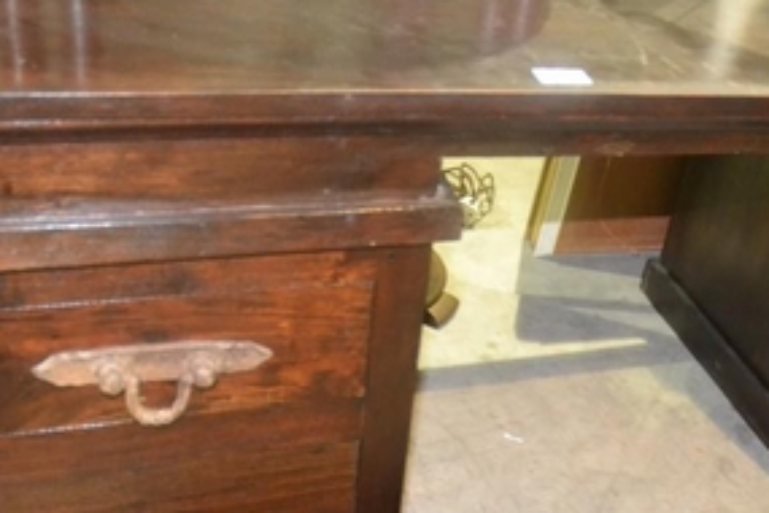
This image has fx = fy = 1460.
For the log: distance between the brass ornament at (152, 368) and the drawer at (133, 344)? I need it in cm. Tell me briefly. roughly 2.3 cm
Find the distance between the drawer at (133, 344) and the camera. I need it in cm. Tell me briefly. That's 110.8 cm.
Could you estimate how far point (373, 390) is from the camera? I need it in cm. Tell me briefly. That's 121.3 cm.
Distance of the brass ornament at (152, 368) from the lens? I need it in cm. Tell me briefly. Around 111.5 cm.
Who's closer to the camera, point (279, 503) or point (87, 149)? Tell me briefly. Point (87, 149) sits closer.
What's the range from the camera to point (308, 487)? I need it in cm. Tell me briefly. 126.1 cm from the camera.
